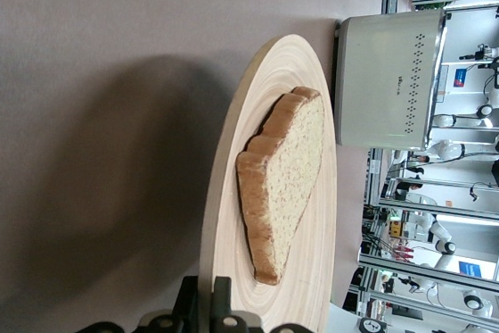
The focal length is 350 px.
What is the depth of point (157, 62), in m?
0.230
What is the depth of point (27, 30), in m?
0.153
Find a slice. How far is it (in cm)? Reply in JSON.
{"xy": [285, 180], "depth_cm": 23.6}
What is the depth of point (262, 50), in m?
0.199
